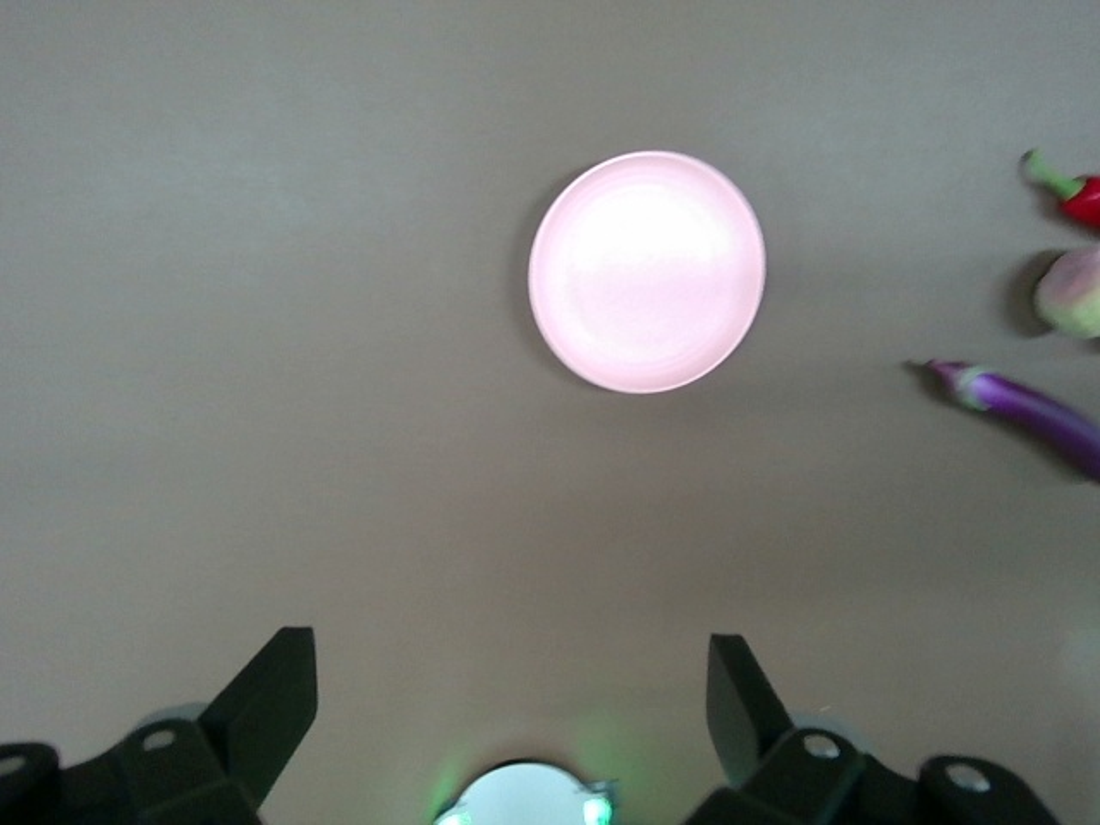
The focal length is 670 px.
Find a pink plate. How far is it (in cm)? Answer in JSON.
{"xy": [647, 256], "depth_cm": 57.0}
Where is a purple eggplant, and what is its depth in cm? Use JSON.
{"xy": [983, 391], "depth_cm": 60.4}
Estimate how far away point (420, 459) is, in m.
0.614
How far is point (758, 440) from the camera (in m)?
0.637
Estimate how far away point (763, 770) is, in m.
0.099
